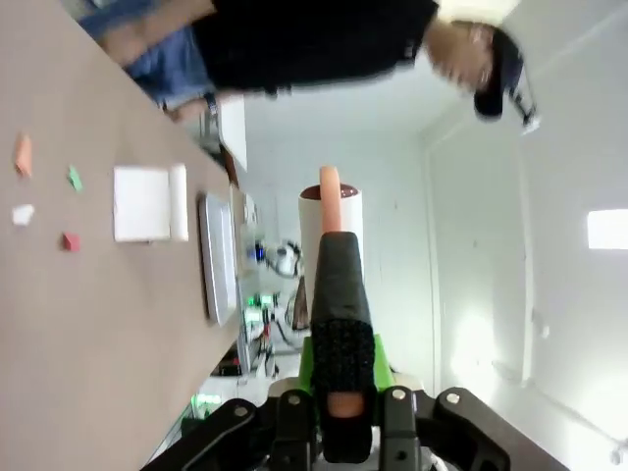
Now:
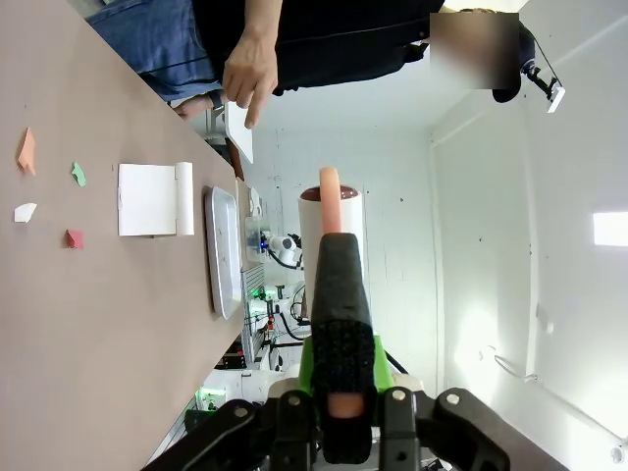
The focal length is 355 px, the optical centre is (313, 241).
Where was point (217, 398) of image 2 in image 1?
[213, 406]
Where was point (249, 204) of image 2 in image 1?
[244, 211]
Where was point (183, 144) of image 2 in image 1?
[177, 150]
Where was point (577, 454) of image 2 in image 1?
[575, 457]
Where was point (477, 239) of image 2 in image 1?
[471, 244]
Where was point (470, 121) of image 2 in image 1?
[464, 127]
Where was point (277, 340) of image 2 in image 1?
[273, 349]
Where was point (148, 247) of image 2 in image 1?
[143, 252]
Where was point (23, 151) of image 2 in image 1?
[20, 154]
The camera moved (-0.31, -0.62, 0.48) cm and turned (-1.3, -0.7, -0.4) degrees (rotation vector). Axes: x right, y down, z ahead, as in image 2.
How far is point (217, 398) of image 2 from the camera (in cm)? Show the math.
In image 1: (213, 406)
Lens distortion: too large to triangulate
Estimated depth: about 107.2 cm
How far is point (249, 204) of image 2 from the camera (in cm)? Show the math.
In image 1: (244, 211)
Lens distortion: small
Without the rotation = (244, 211) rotated by (1.3, 0.7, 0.4) degrees = (249, 202)
Parallax in y = 202 - 204 = -2 px, too small to triangulate
Estimated depth: about 253.4 cm
